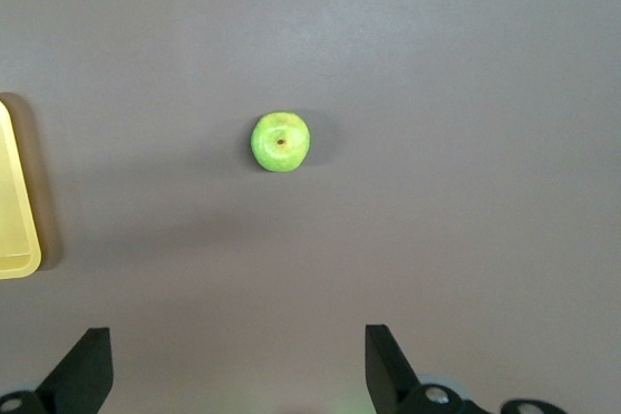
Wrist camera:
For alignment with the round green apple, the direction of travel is right.
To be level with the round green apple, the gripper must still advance 38.2 cm.
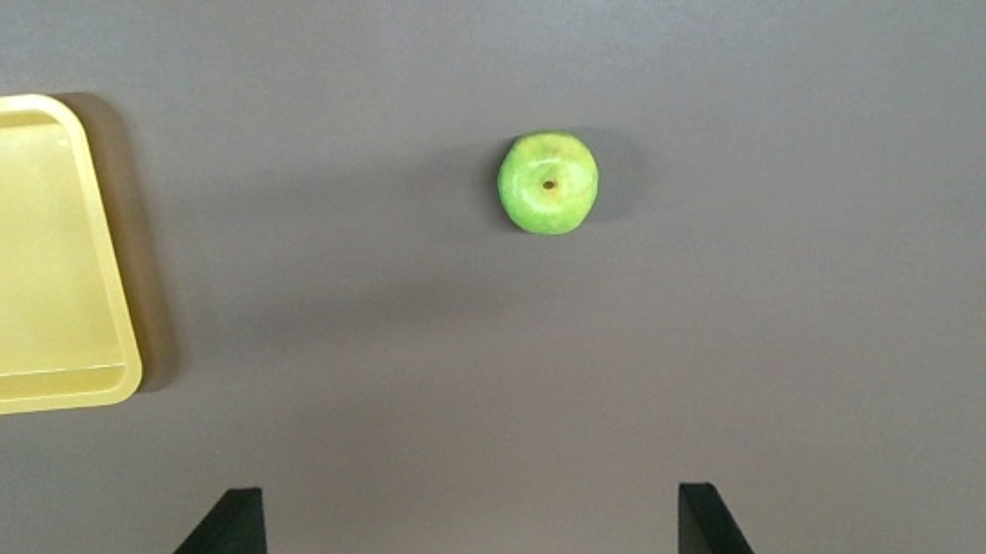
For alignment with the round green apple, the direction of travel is right.
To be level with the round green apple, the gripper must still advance 35.8 cm.
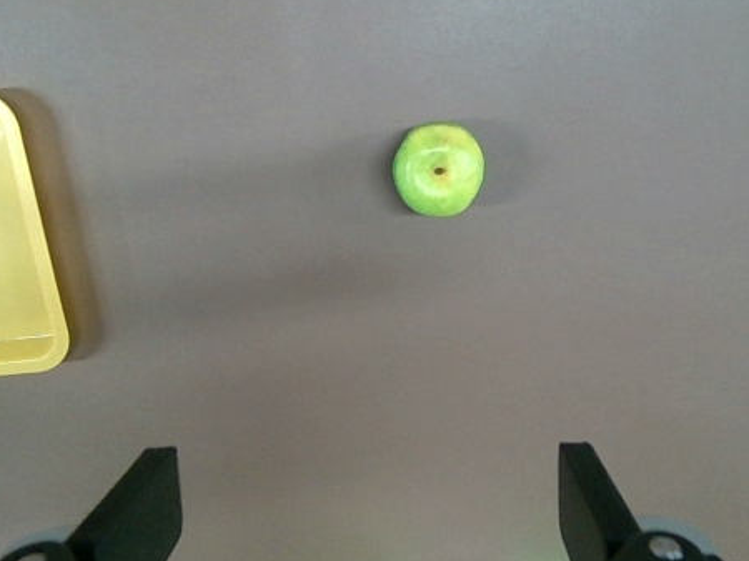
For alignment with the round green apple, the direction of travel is right.
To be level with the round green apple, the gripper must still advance 36.3 cm.
